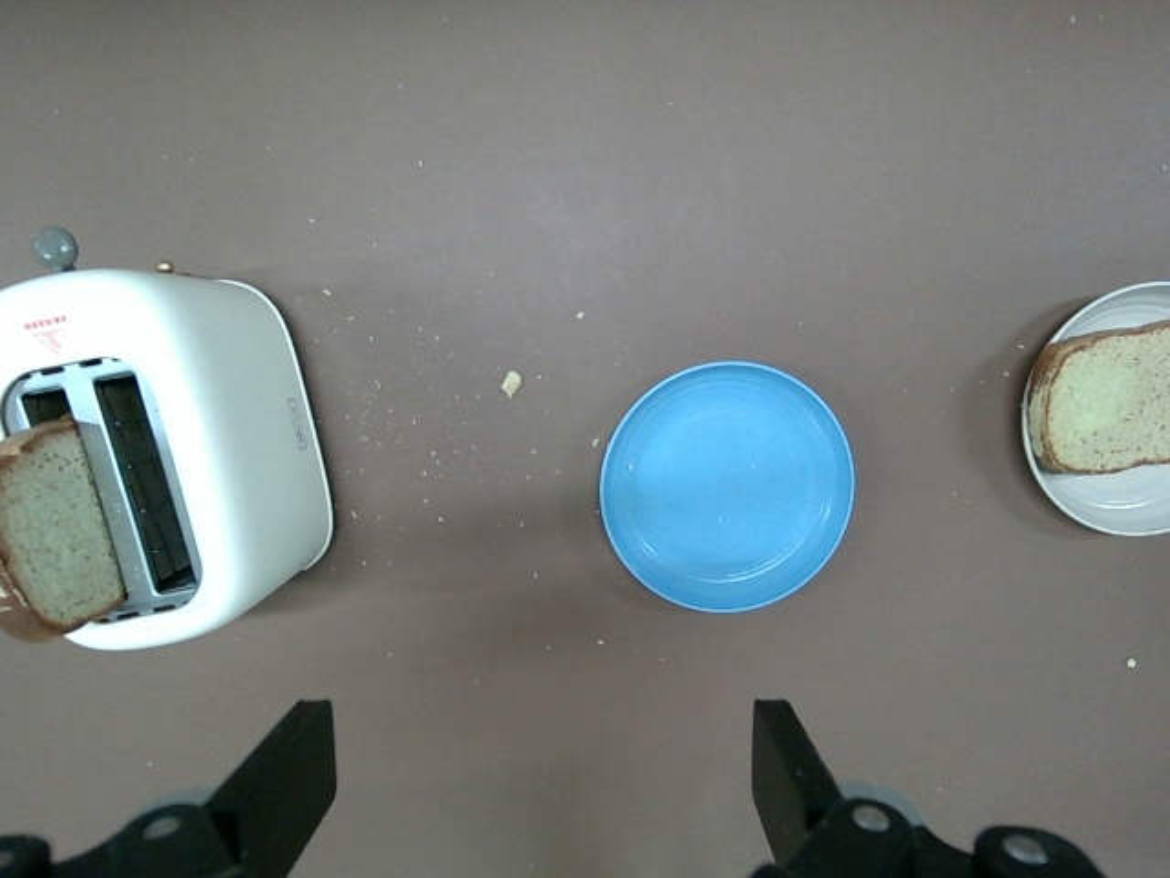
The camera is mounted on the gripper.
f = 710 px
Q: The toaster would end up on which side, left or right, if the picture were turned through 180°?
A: Right
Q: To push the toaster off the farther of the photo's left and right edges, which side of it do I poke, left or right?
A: Left
